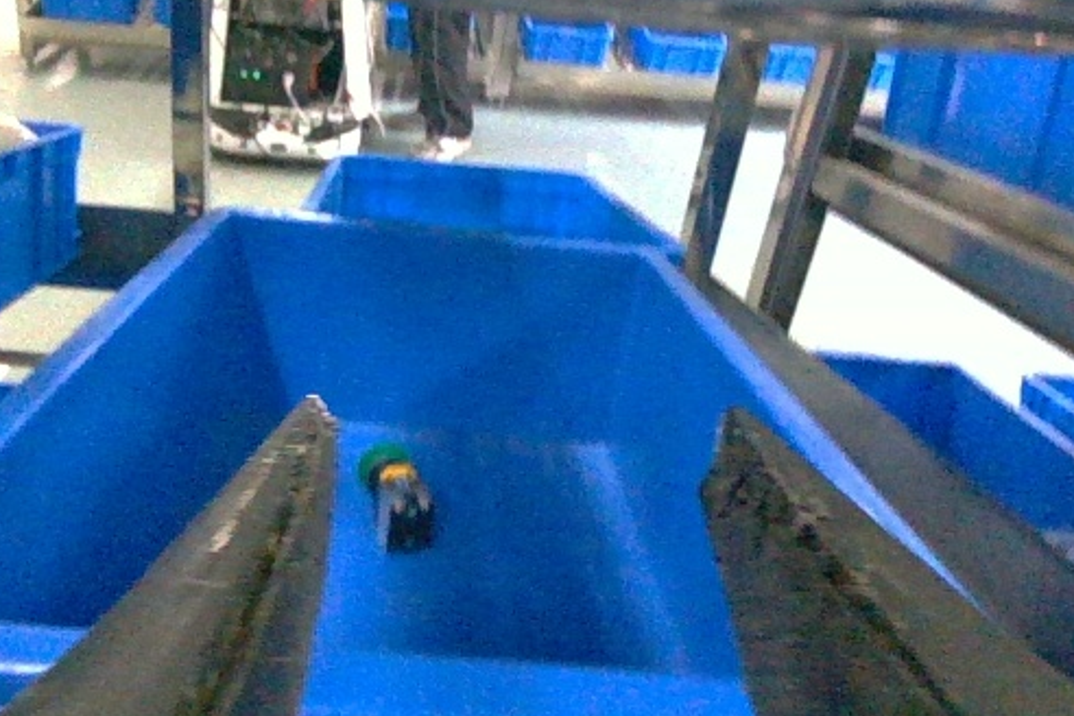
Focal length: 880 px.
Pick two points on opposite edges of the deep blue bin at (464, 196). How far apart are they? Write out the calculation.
Actual span ≈ 36.9 cm
Edges: (321, 178), (648, 220)
Apparent span = √((648 - 321)² + (220 - 178)²) = 330 px
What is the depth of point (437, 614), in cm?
50.8
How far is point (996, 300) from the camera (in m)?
0.753
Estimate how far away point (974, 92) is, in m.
0.989
